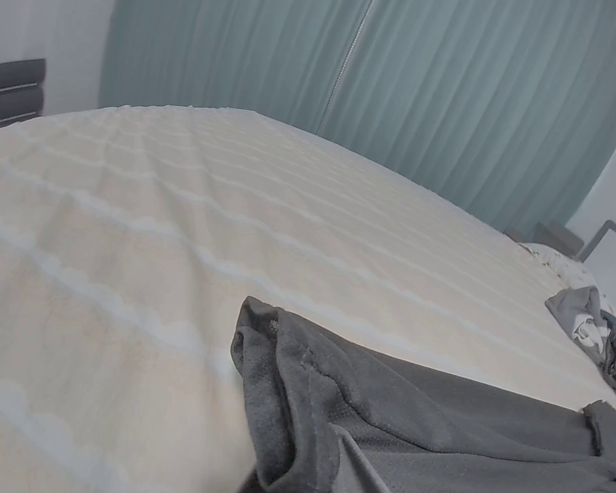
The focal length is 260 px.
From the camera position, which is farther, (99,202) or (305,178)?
(305,178)

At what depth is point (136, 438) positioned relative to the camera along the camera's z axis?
7.9 cm

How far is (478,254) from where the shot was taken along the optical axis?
55.4 cm

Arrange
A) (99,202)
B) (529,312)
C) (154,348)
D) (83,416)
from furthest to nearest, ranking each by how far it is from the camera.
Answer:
(529,312)
(99,202)
(154,348)
(83,416)

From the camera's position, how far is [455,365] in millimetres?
195

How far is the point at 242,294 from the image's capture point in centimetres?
17.6

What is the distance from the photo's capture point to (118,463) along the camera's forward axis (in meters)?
0.07

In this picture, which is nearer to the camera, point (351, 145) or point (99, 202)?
point (99, 202)

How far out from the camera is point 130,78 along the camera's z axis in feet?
4.93

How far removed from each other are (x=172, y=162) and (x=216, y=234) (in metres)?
0.18

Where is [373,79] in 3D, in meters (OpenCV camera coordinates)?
(0.335, -0.889, 1.280)

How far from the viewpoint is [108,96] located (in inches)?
63.45

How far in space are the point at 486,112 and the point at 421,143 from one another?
0.41 metres

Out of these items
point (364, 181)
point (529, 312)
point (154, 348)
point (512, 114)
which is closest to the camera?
point (154, 348)

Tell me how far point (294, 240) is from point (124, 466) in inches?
8.98

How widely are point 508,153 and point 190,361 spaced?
176.7 cm

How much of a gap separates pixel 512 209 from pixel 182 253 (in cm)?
182.1

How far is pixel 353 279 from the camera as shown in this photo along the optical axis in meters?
0.25

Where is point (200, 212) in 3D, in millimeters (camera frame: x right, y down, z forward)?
(-103, -35, 245)

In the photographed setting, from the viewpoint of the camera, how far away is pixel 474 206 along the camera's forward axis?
56.40 inches

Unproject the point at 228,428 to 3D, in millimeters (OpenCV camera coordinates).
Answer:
(-37, 82, 99)

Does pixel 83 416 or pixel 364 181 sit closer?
pixel 83 416

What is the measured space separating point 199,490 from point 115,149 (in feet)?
1.37
